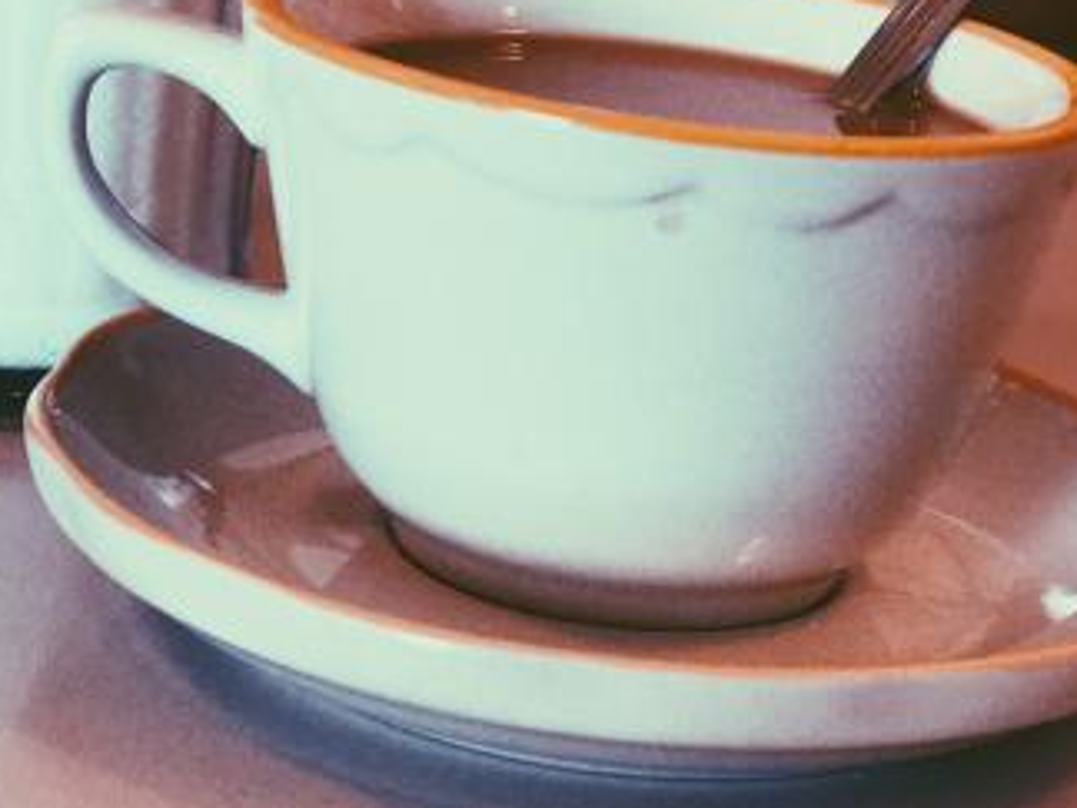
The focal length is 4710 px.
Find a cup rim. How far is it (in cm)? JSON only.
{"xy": [663, 128], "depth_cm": 50.5}
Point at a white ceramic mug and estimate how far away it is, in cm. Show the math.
Pixel: (606, 270)
Edges: (48, 141), (985, 360)
Size in pixels = sqrt((985 - 48)^2 + (360 - 141)^2) = 962 px
True size: about 10.7 cm
Distance from the camera = focal length * true size / size in pixels = 4710 * 10.7 / 962 = 52.4 cm
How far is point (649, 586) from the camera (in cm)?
52.9
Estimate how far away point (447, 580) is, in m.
0.54
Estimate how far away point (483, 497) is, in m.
0.53
